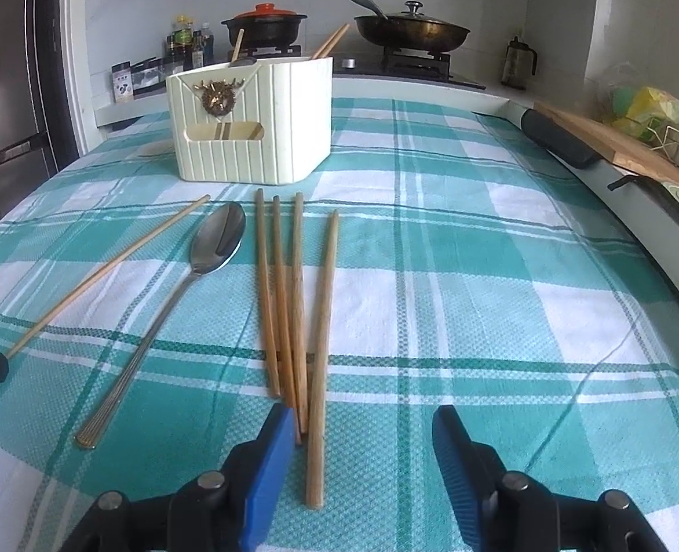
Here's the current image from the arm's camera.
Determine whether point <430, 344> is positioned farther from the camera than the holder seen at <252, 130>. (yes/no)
No
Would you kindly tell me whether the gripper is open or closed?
It is open.
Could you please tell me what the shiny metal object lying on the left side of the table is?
It is a spoon.
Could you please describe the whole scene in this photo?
A table in a kitchen is covered with a teal and white checked cloth, on which several wooden chopsticks and a metal spoon are lying. A white utensil holder with a few chopsticks in it stands towards the back of the table. Behind it, a pot and a pan sit on a stove, with some bottles nearby.
